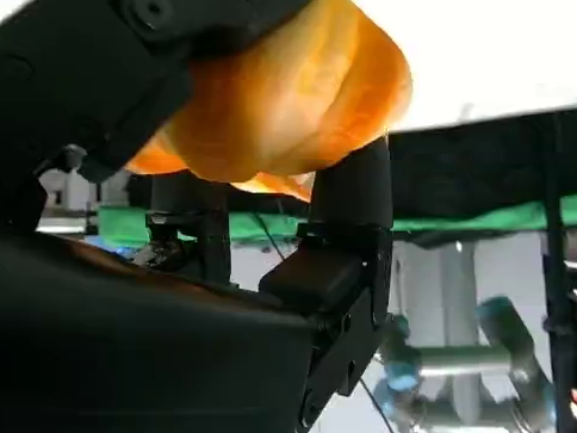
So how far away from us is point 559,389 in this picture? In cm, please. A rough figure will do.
Looks like 67cm.

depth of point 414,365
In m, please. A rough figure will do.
The camera is 1.15m from point 414,365.

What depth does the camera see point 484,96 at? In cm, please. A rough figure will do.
35cm or so.

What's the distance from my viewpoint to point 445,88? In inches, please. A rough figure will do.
13in.

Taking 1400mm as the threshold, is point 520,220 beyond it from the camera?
No

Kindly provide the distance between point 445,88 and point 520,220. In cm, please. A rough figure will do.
Roughly 51cm.

